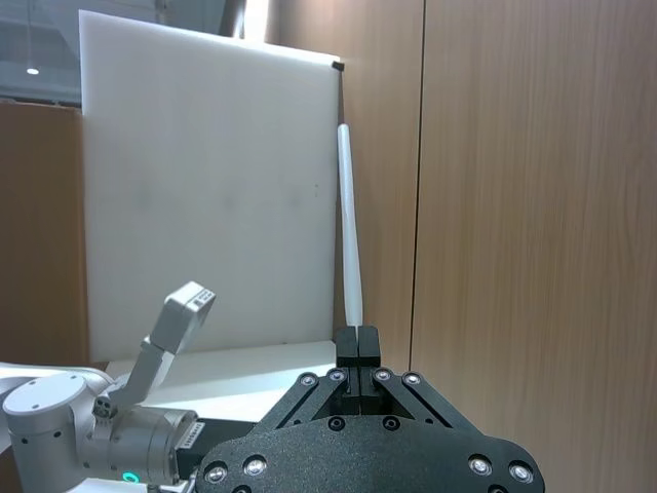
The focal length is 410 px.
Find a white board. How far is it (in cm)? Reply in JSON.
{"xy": [210, 153], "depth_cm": 85.2}
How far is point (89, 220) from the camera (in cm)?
79.1
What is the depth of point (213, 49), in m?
0.822
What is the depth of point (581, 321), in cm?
38.3
